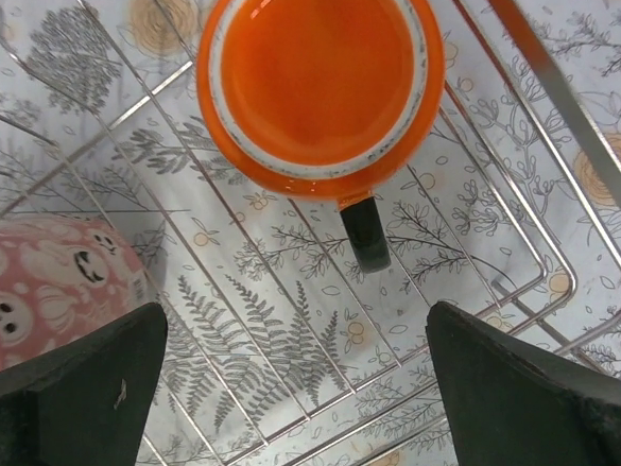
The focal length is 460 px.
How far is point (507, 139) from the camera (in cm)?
24.8
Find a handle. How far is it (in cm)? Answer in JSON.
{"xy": [361, 219], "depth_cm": 16.4}
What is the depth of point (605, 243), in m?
0.25
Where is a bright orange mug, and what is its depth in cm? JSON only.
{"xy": [321, 66], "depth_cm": 14.7}
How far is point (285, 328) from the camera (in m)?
0.28
